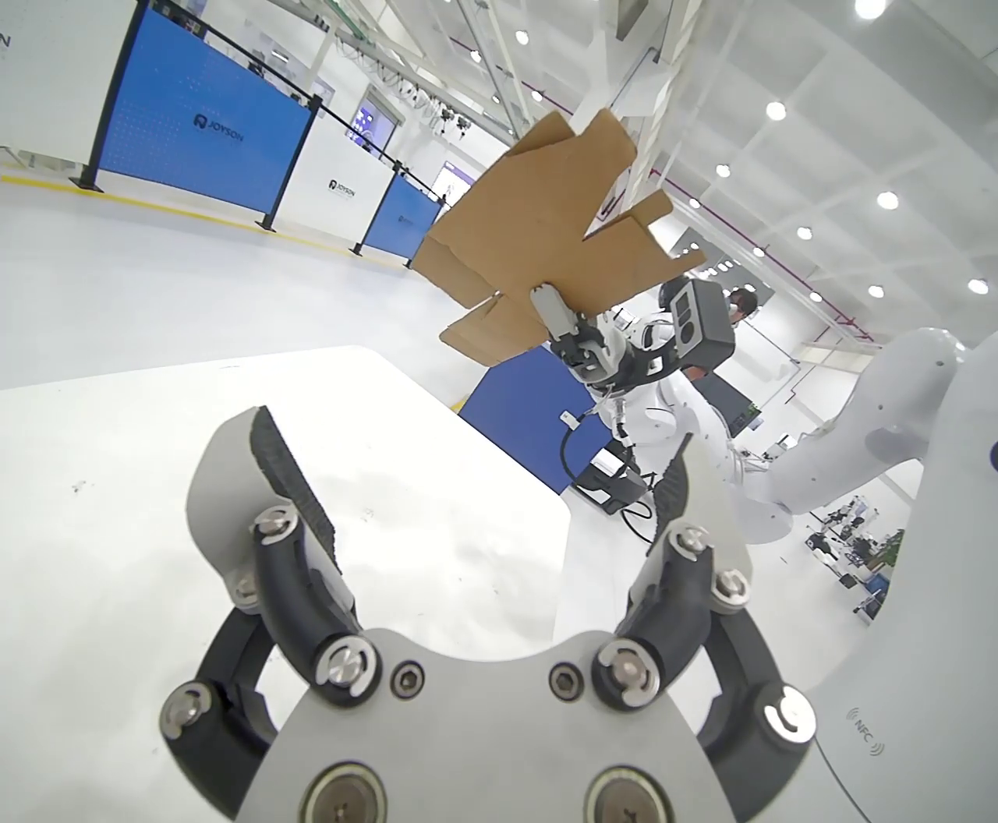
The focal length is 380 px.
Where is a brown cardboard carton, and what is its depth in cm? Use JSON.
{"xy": [514, 235], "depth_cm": 27.4}
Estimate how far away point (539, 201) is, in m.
0.246
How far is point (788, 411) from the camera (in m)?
6.603
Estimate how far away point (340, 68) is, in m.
6.435
